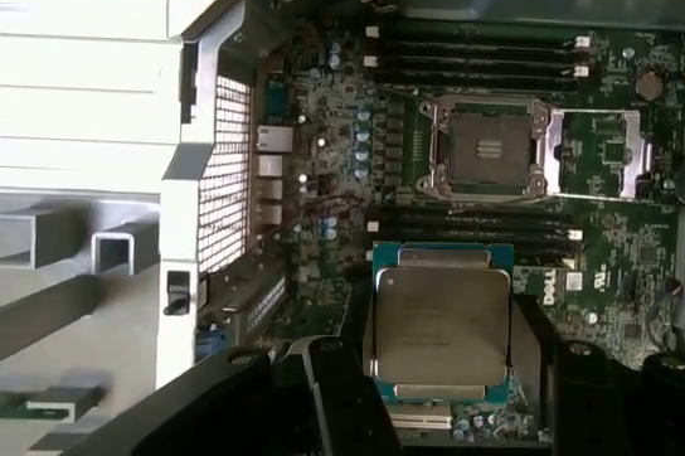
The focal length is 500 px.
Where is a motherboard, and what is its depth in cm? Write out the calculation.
Location: (526, 137)
Opposite edges: (261, 176), (683, 202)
Span in pixels = sqrt((683 - 261)^2 + (202 - 176)^2) = 423 px
Physical span ≈ 30.1 cm
Depth = focal length * physical span / span in pixels = 500 * 30.1 / 423 = 35.6 cm
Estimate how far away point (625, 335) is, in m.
0.369
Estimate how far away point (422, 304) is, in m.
0.158
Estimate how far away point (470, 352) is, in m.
0.158
